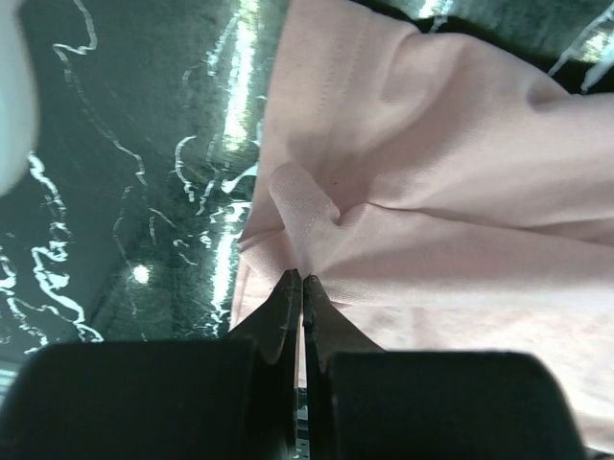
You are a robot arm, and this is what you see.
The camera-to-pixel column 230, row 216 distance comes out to 0.20 metres.
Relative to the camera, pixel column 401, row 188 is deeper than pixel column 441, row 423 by 0.13 metres.
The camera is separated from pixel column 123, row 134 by 0.17 metres.
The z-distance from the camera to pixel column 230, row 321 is 0.27 metres.
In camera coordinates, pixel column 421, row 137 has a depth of 0.15 metres.
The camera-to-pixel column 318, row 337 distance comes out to 0.08 metres.
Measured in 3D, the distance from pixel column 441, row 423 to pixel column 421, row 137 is 0.14 metres.
